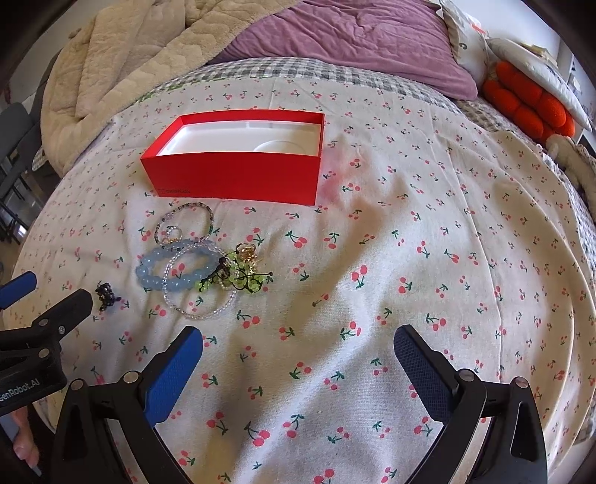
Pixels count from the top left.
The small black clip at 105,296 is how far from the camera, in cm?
Close to 14.7 cm.
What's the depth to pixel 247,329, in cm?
15.6 cm.
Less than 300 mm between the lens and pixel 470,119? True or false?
false
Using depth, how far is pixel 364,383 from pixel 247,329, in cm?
They're about 8.9 cm apart.
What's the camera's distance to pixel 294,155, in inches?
Approximately 6.6 in.
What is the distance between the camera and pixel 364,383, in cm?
Its depth is about 13.2 cm.
